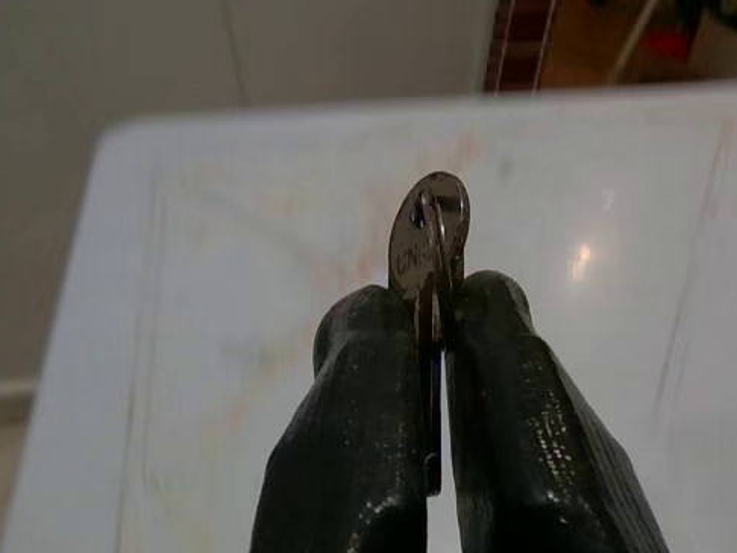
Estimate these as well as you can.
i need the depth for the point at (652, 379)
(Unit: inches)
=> 7.5 in
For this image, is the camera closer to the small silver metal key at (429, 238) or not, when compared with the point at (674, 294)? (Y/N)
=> Y
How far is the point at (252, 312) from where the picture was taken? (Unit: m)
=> 0.210 m
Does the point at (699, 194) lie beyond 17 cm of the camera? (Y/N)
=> Y
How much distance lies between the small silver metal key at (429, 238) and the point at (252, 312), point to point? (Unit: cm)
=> 12.5 cm
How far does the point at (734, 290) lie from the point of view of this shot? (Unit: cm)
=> 22.2 cm
